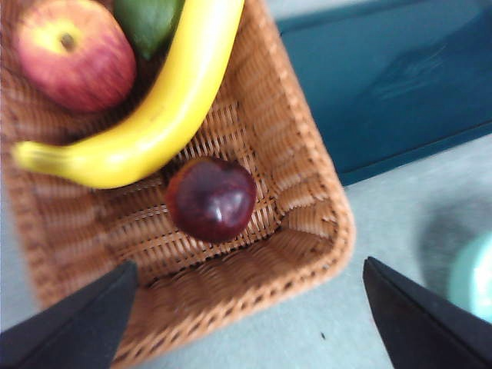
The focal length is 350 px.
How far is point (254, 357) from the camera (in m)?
0.268
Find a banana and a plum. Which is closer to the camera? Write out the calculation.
Banana: pixel (154, 115), depth ~ 23.5 cm
Plum: pixel (211, 198), depth ~ 21.3 cm
Comparison: 21.3 < 23.5
Answer: plum
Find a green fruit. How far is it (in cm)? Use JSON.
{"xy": [150, 18], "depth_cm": 24.2}
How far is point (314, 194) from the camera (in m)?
0.244
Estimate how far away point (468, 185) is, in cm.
32.5
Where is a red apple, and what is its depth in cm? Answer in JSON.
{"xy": [73, 52], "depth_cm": 21.1}
